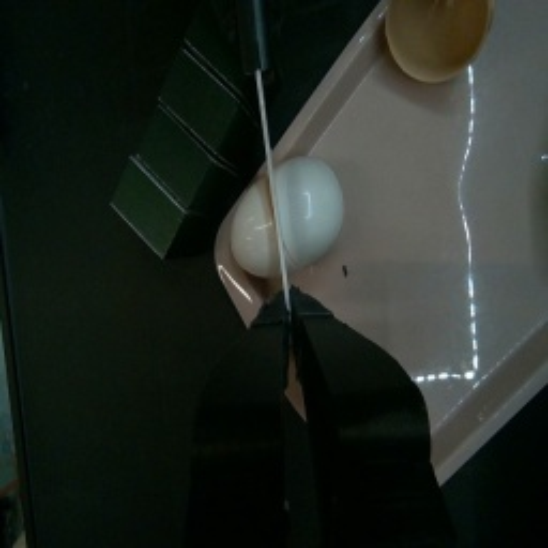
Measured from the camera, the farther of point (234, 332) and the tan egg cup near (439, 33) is point (234, 332).
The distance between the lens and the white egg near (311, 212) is 158 millimeters.
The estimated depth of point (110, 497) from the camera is 222 millimeters.
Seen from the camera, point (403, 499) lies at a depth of 67 millimeters.
